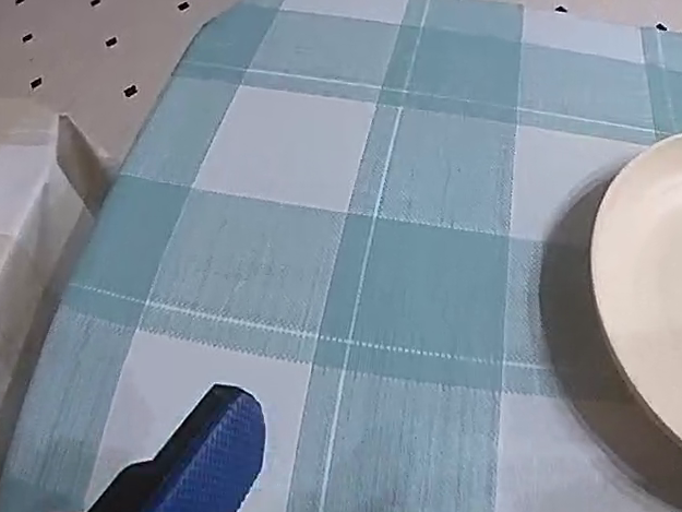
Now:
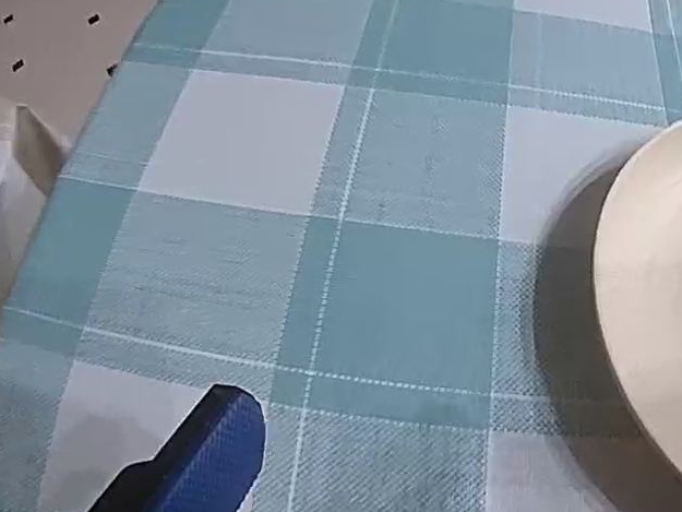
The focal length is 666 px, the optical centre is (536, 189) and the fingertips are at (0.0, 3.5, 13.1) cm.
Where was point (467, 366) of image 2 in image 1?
[482, 338]
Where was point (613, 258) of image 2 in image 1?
[608, 252]
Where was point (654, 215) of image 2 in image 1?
[643, 217]
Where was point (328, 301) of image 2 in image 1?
[365, 283]
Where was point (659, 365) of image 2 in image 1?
[649, 342]
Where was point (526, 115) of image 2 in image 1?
[533, 133]
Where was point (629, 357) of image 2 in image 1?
[622, 335]
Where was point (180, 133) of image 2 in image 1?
[230, 139]
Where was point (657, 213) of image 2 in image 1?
[646, 216]
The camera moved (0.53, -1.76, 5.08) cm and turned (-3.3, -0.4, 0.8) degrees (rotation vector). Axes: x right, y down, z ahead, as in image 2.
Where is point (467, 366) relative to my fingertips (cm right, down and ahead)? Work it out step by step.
Same point in image 1: (482, 338)
Lens distortion: small
Corrected for the turn = (482, 338) rotated by (3.3, 0.4, -0.8) degrees = (489, 299)
Shift in y = 299 − 366 = -67 px
Pixels from centre = 299 − 189 = 110 px
Depth = (focal length × move down − pixels from centre × move ahead) / shift = (666 × (-1.76) − 110 × 5.08) / (-67) = (-1172.16 − 558.8) / (-67) = -1730.96 / (-67) = 25.8 cm
Right of the camera ≈ -2.8 cm
Down from the camera ≈ 7.0 cm
From the fingertips = (right, down, depth) − fingertips = (-2.8, 7.0, 25.8) − (0.0, 3.5, 13.1) = (-2.8, 3.5, 12.7) cm
Between the fingers? no
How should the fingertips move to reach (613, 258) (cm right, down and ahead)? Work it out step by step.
Same point in image 1: (608, 252)
Lens distortion: small
Corrected for the turn = (608, 252) rotated by (3.3, 0.4, -0.8) degrees = (613, 212)
Shift in y = 212 − 258 = -46 px
Pixels from centre = 212 − 189 = 23 px
Depth = (focal length × move down − pixels from centre × move ahead) / shift = (666 × (-1.76) − 23 × 5.08) / (-46) = (-1172.16 − 116.84) / (-46) = -1289 / (-46) = 28.0 cm
Right of the camera = (x − centre x) × depth / focal length = (613 − 536) × 28.0 / 666 = 3.2 cm
Down from the camera = (y − centre y) × depth / focal length = (258 − 189) × 28.0 / 666 = 2.9 cm
From the fingertips = (right, down, depth) − fingertips = (3.2, 2.9, 28.0) − (0.0, 3.5, 13.1) = (3.2, -0.6, 14.9) cm
Between the fingers? no
